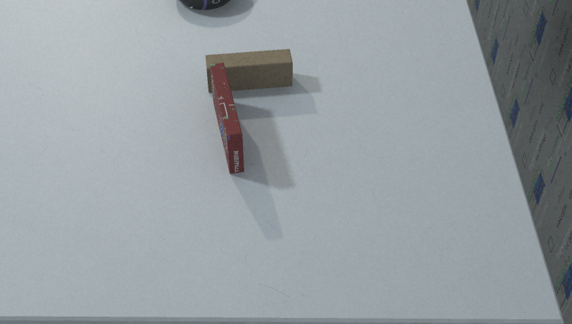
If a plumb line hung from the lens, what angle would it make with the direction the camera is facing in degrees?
44
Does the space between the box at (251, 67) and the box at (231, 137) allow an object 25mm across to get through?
no
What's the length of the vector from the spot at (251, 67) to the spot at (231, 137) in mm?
106
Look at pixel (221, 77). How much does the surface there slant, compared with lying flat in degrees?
0
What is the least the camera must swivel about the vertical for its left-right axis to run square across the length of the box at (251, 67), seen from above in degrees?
82
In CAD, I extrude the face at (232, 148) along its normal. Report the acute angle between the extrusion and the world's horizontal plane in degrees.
0
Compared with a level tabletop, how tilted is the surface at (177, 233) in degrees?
0
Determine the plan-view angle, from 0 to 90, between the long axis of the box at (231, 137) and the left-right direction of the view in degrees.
78
